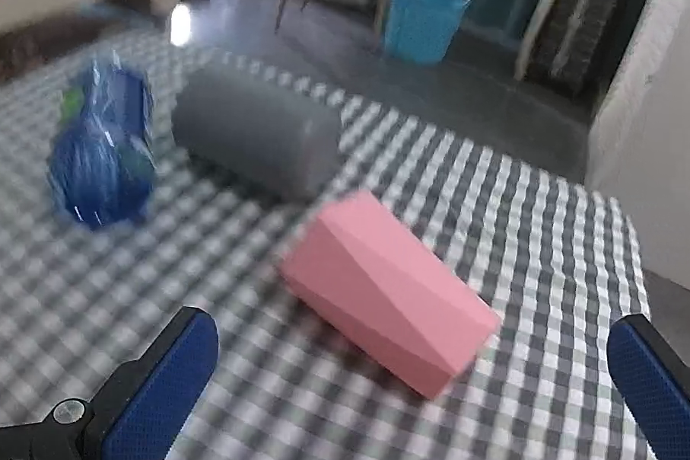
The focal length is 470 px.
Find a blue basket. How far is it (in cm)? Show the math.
Pixel: (424, 18)
Opposite edges: (389, 16), (454, 34)
Span in the image = √((454 − 389)² + (34 − 16)²) = 67 px
Real span ≈ 29.6 cm
Distance = focal length × real span / span in the image = 470 × 29.6 / 67 = 207.6 cm
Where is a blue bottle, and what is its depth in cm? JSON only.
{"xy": [103, 170], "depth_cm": 21.7}
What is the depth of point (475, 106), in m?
1.863
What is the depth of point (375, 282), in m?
0.202
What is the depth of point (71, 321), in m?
0.183
